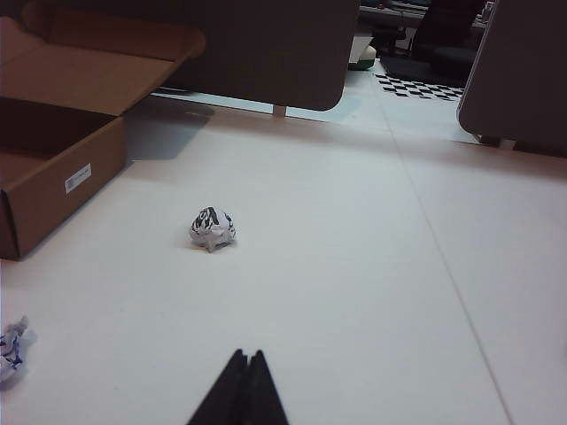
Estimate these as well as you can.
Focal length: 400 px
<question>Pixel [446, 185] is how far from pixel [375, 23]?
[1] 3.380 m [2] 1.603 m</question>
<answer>[1]</answer>
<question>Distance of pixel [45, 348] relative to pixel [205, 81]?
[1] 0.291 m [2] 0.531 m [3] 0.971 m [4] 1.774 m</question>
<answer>[2]</answer>
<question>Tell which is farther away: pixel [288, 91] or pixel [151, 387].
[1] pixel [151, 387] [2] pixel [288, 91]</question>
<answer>[2]</answer>
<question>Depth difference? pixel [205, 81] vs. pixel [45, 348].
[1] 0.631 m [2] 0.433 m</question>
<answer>[2]</answer>
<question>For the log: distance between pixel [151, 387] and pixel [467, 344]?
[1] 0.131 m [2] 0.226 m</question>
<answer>[2]</answer>
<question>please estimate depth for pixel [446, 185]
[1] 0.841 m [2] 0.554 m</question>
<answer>[2]</answer>
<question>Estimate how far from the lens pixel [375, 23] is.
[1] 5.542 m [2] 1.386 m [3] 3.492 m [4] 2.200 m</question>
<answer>[3]</answer>
